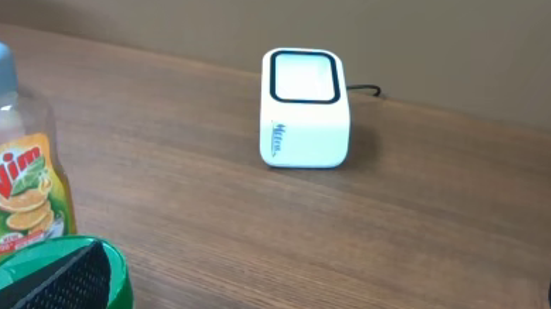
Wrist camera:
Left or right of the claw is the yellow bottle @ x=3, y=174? left
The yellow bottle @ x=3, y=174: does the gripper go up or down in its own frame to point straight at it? down
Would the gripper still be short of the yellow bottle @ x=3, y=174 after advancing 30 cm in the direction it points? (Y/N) N
